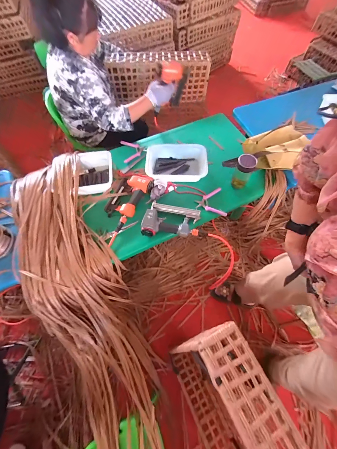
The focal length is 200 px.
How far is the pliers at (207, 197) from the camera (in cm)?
88.9
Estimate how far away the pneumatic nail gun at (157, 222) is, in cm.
82.8
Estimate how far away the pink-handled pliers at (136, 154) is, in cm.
104.3
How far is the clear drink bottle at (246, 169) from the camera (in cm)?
88.2
